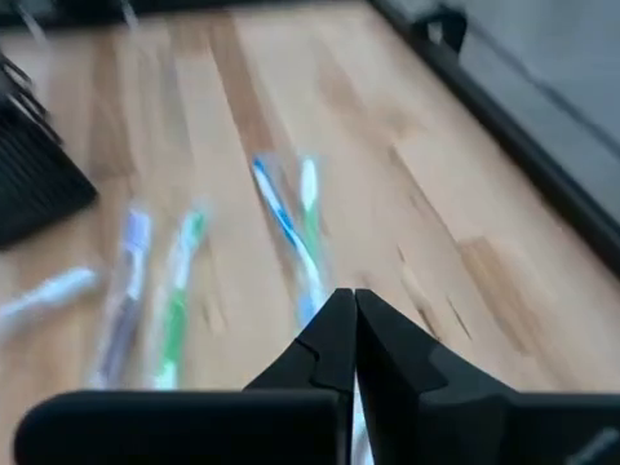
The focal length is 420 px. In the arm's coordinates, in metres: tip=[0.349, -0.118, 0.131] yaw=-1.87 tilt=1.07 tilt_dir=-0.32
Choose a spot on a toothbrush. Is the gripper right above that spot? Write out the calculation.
Toothbrush: pixel (191, 231)
Spot straight below the gripper: (323, 448)
Error right in the image ≈ -0.093 m
Error up in the image ≈ 0.139 m
Image right, in the arm's axes = (cos(yaw), sin(yaw)) = (cos(-1.87), sin(-1.87)) = (-0.295, -0.956)
Image up, in the arm's axes = (-sin(yaw), cos(yaw)) = (0.956, -0.295)
Move = error right × image right + error up × image up = -0.093 × (-0.295, -0.956) + 0.139 × (0.956, -0.295) = (0.160, 0.048) m
Target = tip + move = (0.349, -0.118) + (0.160, 0.048) = (0.509, -0.070) m
Distance to move = √(0.160² + 0.048²) = 0.167 m
Lined up (within 0.02 m)? 0.167 ≥ 0.02, so no
